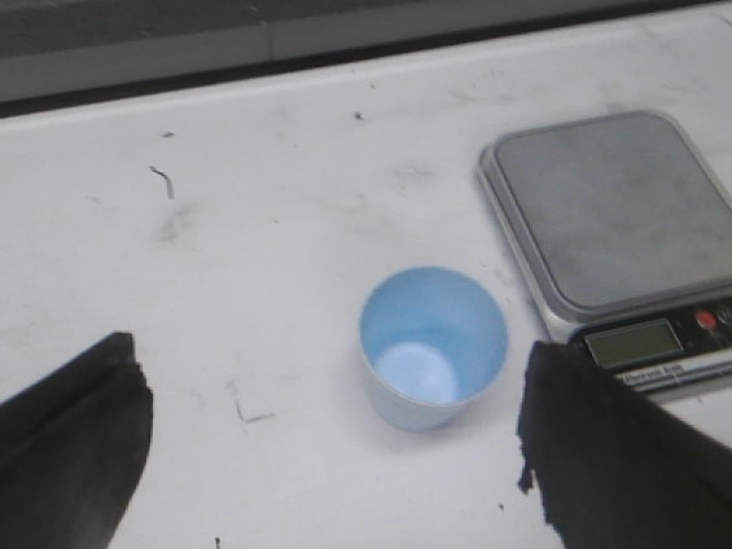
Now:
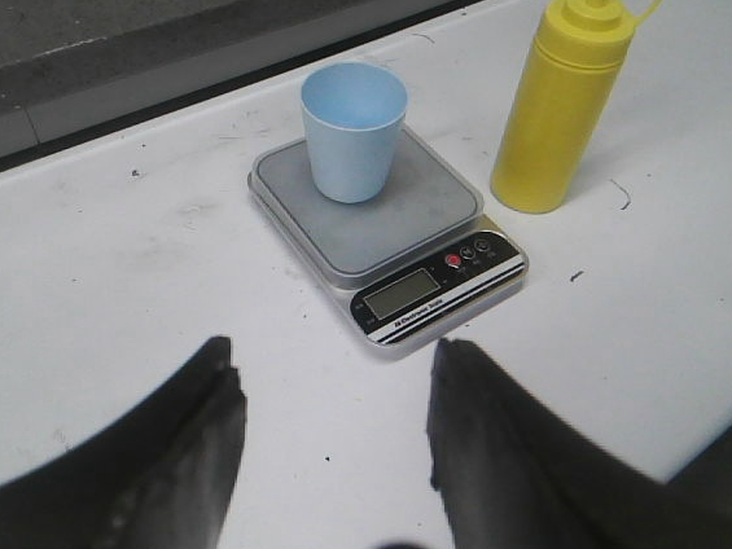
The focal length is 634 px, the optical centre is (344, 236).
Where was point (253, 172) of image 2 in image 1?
[489, 151]
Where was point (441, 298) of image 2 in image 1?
[680, 364]
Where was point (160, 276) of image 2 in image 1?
[361, 239]
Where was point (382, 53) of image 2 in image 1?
[666, 31]
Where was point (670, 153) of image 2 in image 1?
out of view
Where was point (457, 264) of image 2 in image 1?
[711, 327]
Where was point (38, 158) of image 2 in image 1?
[266, 76]
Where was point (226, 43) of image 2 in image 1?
out of view
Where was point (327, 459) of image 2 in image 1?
[500, 506]
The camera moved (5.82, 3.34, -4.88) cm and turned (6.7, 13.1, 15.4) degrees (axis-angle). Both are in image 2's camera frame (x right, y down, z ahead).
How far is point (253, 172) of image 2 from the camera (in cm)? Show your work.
Same point in image 1: (489, 151)
Lens distortion: small
Without the rotation = (489, 151) rotated by (-6.7, -13.1, -15.4) degrees = (325, 211)
Shift in x = 325 - 253 = 72 px
Pixels from centre = 325 - 344 = -19 px
Depth = (focal length × move right - pixels from centre × move ahead) / shift = (634 × 5.82 - (-19) × (-4.88)) / 72 = (3689.88 - 92.72) / 72 = 3597.16 / 72 = 50.0 cm
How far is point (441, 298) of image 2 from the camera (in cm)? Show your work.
Same point in image 1: (680, 364)
Lens distortion: small
Without the rotation = (680, 364) rotated by (-6.7, -13.1, -15.4) degrees = (547, 357)
Shift in x = 547 - 441 = 106 px
Pixels from centre = 547 - 344 = 203 px
Depth = (focal length × move right - pixels from centre × move ahead) / shift = (634 × 5.82 - 203 × (-4.88)) / 106 = (3689.88 - (-990.64)) / 106 = 4680.52 / 106 = 44.2 cm
